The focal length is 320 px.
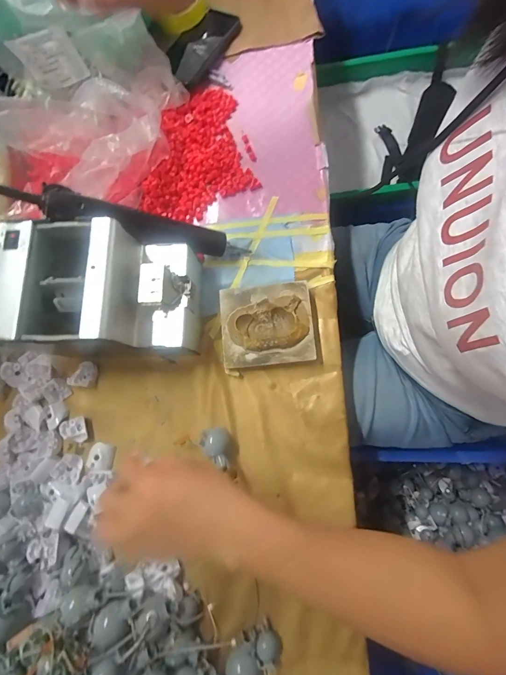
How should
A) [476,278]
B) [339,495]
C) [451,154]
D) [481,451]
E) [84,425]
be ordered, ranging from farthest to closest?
[481,451]
[84,425]
[339,495]
[451,154]
[476,278]

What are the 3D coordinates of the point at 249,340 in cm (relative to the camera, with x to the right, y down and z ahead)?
(-0.4, 0.2, 40.2)

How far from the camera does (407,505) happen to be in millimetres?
655

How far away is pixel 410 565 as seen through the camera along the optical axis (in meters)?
0.239

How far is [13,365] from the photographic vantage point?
46.3 cm

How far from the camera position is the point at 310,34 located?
0.506 meters

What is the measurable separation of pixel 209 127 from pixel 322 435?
18.84 inches

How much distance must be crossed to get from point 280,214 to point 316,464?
339mm

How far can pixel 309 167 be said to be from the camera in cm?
46.9

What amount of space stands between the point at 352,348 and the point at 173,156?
41.0 centimetres

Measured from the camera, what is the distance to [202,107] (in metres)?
0.490

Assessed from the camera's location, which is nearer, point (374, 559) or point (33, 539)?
point (374, 559)

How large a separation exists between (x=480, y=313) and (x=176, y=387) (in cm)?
35.3

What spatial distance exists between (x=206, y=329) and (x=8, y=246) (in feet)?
0.744

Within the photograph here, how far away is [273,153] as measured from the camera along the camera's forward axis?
1.571 ft

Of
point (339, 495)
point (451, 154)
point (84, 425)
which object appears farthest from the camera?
point (84, 425)

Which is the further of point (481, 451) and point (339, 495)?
point (481, 451)

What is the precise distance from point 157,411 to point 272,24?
0.647 meters

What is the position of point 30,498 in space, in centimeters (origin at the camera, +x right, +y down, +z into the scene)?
(-27.4, 19.8, 42.3)

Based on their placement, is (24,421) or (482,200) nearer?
(482,200)

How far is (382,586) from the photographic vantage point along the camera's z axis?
22.8cm

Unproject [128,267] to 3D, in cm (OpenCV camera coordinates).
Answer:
(-14.2, -8.2, 37.3)

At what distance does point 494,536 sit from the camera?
0.594 m
